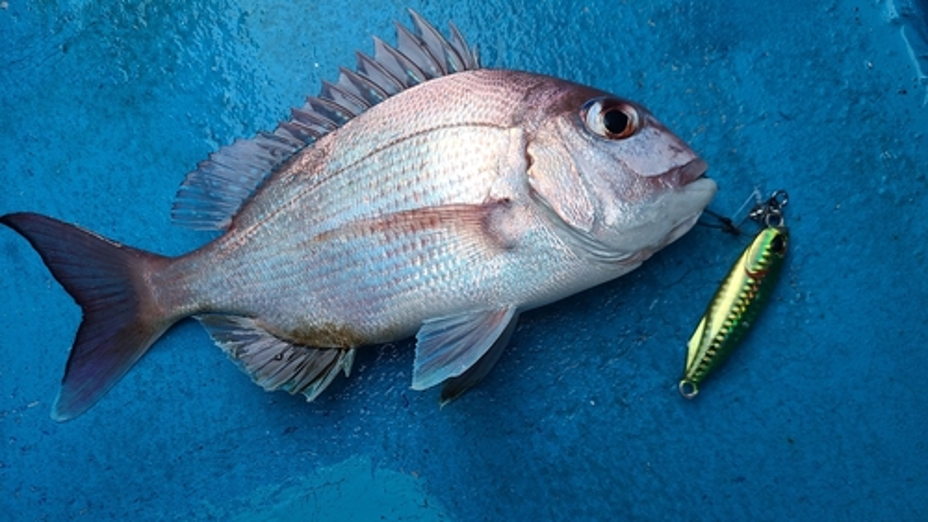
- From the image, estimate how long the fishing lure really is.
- 9.0 centimetres
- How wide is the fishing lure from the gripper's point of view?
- 1.9 centimetres
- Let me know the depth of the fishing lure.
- 44.3 centimetres
